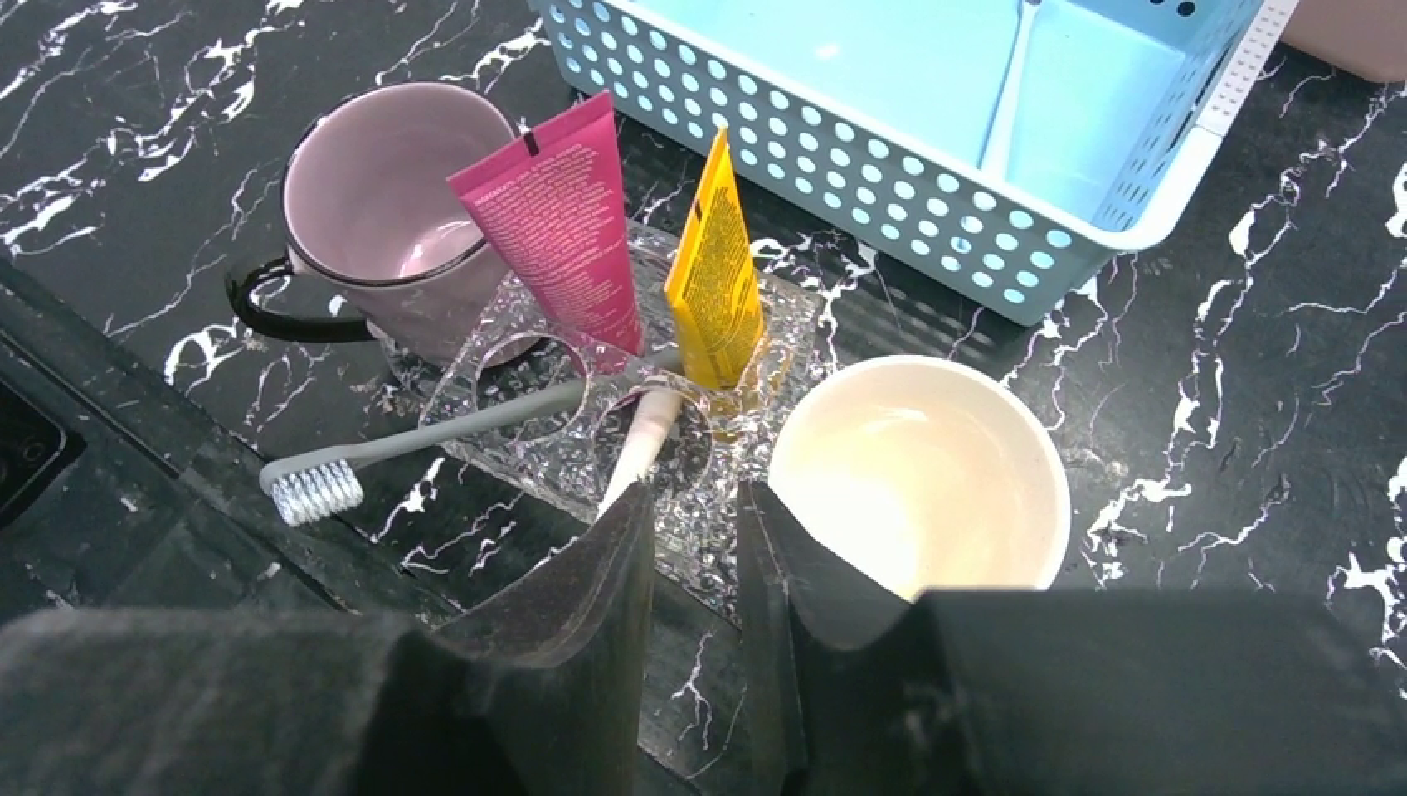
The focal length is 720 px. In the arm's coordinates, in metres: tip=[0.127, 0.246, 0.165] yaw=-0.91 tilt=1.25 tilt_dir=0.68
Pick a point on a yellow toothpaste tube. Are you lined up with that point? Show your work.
Yellow toothpaste tube: at (710, 286)
Going straight down, the gripper lands at: (706, 585)
Error right in the picture: about 0.008 m
Error up in the picture: about 0.058 m
Picture right, in the arm's axes = (cos(yaw), sin(yaw)) = (cos(-0.91), sin(-0.91)) = (0.614, -0.790)
Picture up, in the arm's axes = (-sin(yaw), cos(yaw)) = (0.790, 0.614)
Move = error right * picture right + error up * picture up = 0.008 * (0.614, -0.790) + 0.058 * (0.790, 0.614) = (0.051, 0.029) m
Goal = tip + move = (0.127, 0.246) + (0.051, 0.029) = (0.178, 0.275) m
Distance to move = sqrt(0.051^2 + 0.029^2) = 0.059 m
Lined up (within 0.02 m)? 0.059 >= 0.02, so no
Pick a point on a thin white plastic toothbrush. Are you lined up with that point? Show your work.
Thin white plastic toothbrush: at (1004, 120)
Going straight down, the gripper lands at: (706, 585)
Error right in the picture: about 0.150 m
Error up in the picture: about 0.223 m
Picture right, in the arm's axes = (cos(yaw), sin(yaw)) = (cos(-0.91), sin(-0.91)) = (0.614, -0.790)
Picture up, in the arm's axes = (-sin(yaw), cos(yaw)) = (0.790, 0.614)
Move = error right * picture right + error up * picture up = 0.150 * (0.614, -0.790) + 0.223 * (0.790, 0.614) = (0.268, 0.018) m
Goal = tip + move = (0.127, 0.246) + (0.268, 0.018) = (0.395, 0.264) m
Distance to move = sqrt(0.268^2 + 0.018^2) = 0.269 m
Lined up (within 0.02 m)? 0.269 >= 0.02, so no
